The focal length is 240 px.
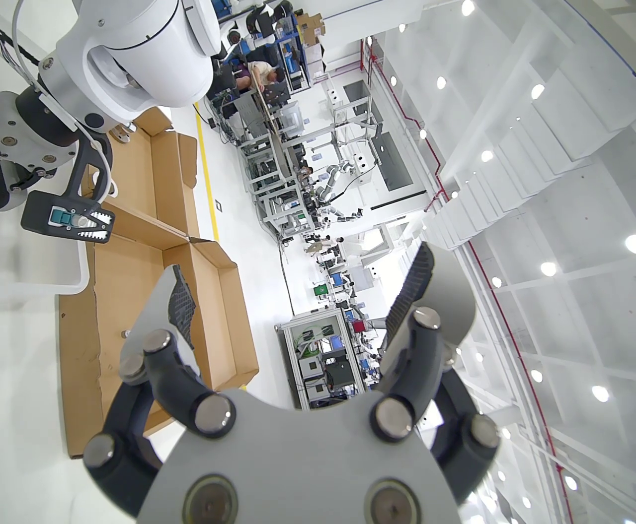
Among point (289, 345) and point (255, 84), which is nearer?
point (289, 345)

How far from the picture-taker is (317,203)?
4.18m

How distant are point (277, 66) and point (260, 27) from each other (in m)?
0.83

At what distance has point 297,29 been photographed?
3.40 m

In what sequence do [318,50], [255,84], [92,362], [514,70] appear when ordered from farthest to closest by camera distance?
[318,50], [255,84], [514,70], [92,362]

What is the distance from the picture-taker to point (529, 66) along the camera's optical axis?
2.48 metres

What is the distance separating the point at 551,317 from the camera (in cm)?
359.2

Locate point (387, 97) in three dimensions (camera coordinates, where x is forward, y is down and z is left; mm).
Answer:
(5668, -3795, -1954)

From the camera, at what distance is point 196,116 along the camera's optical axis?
8.745ft

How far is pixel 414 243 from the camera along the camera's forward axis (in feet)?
19.69

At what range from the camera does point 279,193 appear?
392.9 centimetres

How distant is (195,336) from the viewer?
46.1 cm

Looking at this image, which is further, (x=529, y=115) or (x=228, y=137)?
(x=228, y=137)

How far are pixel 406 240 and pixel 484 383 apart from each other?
419.3 cm

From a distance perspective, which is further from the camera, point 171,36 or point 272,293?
point 272,293

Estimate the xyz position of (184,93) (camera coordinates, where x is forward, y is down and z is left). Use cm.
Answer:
(23.0, -15.8, 12.2)

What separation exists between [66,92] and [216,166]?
291.9cm

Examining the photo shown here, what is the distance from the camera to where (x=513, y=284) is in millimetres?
4115

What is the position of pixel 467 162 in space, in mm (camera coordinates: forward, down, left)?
(4118, -1613, -2859)

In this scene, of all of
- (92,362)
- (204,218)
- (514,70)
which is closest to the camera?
(92,362)

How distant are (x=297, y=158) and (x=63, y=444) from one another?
4.63m

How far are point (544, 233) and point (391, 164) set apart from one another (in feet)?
11.58

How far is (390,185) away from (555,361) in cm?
471.8
